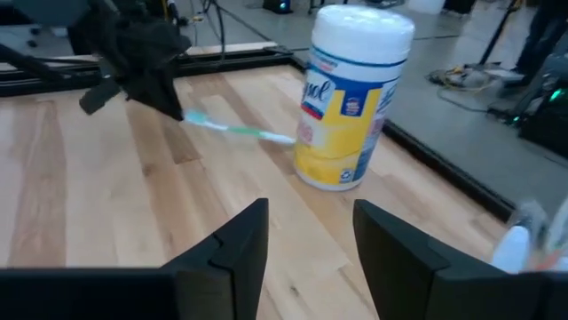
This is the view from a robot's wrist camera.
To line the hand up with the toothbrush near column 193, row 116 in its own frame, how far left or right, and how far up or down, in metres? Left 0.169 metres, then down 0.050 metres
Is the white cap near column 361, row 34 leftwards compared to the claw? No
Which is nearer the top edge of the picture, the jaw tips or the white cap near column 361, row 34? The white cap near column 361, row 34
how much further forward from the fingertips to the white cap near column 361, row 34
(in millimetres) Roughly 202 millimetres
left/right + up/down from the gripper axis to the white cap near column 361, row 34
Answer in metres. Right 0.063 metres, then up 0.072 metres
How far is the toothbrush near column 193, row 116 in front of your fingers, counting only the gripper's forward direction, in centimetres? Roughly 40.6 centimetres
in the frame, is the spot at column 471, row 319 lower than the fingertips Yes
